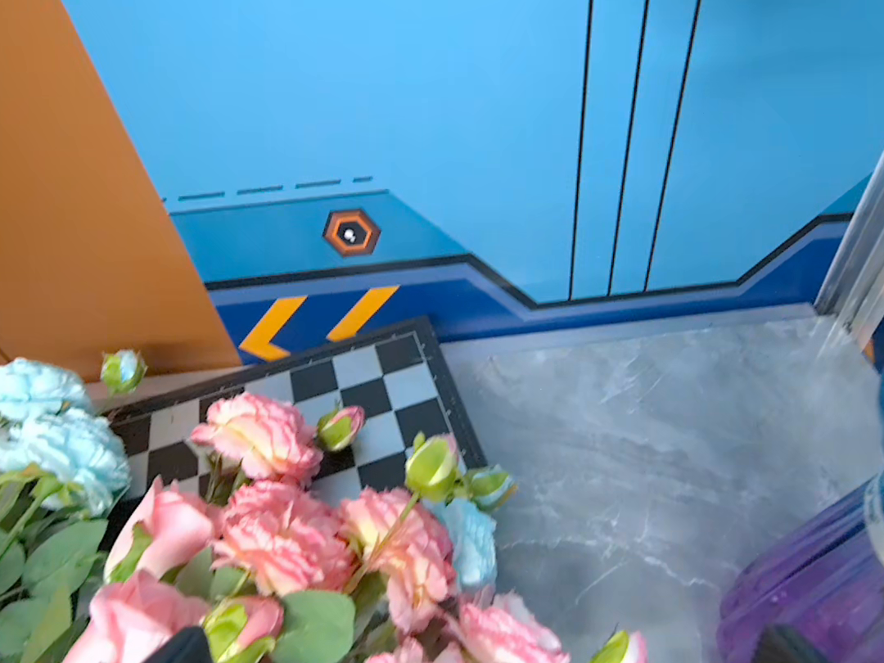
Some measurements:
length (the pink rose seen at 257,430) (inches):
3.1
